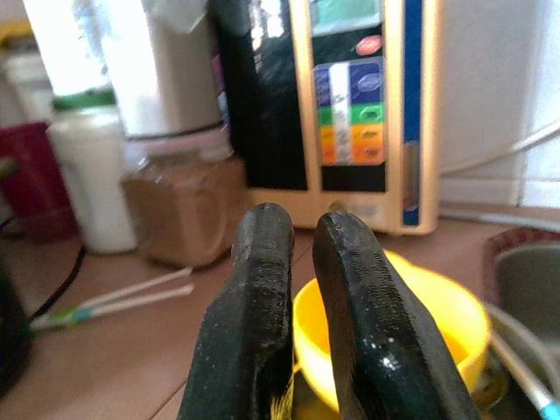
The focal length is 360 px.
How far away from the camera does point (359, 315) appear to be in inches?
2.39

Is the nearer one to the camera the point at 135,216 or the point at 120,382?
the point at 120,382

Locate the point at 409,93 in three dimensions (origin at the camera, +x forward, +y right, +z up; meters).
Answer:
(0.334, 0.119, 0.109)

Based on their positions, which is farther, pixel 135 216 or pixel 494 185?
pixel 494 185

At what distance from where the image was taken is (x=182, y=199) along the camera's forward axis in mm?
356

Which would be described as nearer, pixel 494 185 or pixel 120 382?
pixel 120 382

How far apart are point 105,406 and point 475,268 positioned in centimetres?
33.8

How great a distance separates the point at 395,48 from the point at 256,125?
16.8 cm

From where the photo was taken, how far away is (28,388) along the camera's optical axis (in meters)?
0.26

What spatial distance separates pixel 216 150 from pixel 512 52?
0.37 meters

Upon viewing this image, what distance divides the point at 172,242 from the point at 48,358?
0.15m

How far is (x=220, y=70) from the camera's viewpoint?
0.41 meters

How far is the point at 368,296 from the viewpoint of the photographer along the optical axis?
6.4 centimetres

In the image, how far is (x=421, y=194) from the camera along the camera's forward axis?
0.36 m

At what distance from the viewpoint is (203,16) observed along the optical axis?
15.48 inches

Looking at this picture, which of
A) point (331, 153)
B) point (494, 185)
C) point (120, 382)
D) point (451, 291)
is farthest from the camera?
point (494, 185)

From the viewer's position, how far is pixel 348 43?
0.34m

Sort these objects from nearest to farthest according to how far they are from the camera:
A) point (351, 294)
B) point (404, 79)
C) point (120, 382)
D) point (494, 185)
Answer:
point (351, 294), point (120, 382), point (404, 79), point (494, 185)

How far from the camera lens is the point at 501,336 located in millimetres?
225

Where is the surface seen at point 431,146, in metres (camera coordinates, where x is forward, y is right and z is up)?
(0.347, 0.145, 0.061)

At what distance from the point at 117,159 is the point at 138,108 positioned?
0.246 ft

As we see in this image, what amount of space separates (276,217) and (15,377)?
11.50 inches

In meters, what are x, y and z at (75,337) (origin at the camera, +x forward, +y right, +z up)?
(0.304, -0.181, -0.113)
